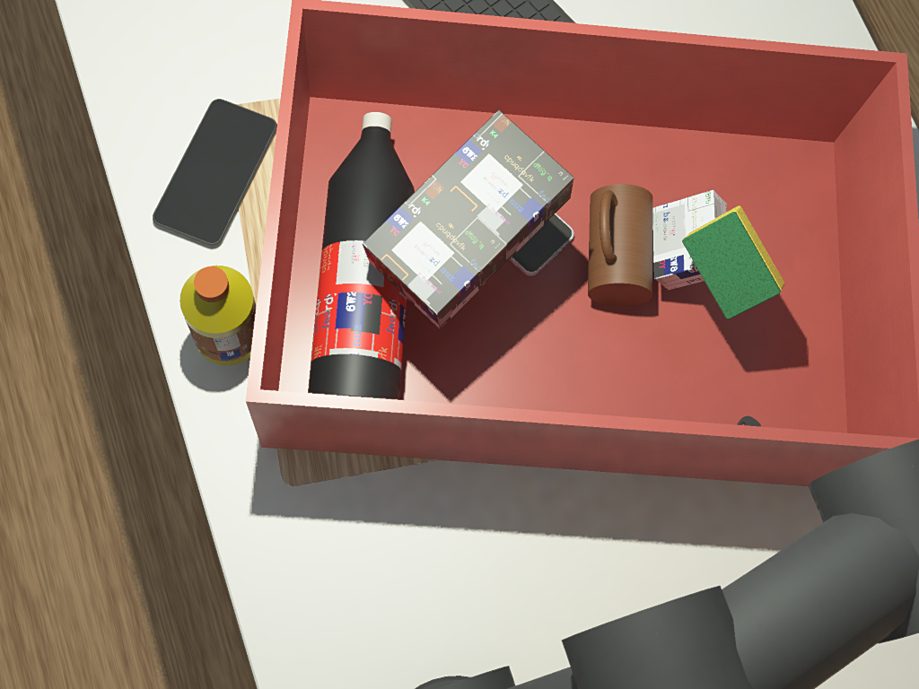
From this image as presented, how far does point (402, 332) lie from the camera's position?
118.0cm

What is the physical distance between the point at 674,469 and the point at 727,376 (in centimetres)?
12.8

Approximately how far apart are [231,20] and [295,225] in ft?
0.856

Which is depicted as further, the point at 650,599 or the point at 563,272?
the point at 563,272

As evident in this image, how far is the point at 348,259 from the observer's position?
116.8 cm

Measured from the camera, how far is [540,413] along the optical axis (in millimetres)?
1049

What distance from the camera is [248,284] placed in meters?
1.133

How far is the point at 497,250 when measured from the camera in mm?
1100

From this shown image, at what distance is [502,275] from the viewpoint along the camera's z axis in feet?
4.155

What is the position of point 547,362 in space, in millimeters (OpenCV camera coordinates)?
(90, 19, 1240)

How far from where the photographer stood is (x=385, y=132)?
1246 mm

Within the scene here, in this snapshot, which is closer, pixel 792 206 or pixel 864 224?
pixel 864 224

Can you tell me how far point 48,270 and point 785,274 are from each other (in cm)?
143.5

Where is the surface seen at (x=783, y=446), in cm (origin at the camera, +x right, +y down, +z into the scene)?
(28.6, 9.0, 107.6)

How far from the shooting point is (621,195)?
123.4 cm

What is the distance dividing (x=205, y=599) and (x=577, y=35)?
1.267m

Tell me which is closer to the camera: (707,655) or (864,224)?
(707,655)
